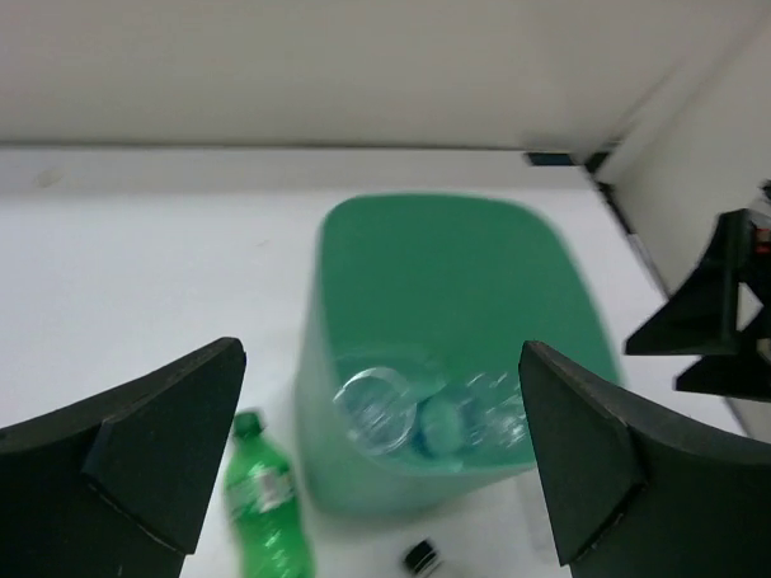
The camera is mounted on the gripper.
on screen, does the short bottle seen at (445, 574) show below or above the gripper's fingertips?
Below
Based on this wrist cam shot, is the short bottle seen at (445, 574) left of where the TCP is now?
No
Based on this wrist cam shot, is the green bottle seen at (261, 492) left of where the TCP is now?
Yes
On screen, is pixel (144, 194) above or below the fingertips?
Above
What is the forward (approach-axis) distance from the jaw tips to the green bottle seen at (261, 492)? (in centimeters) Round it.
6
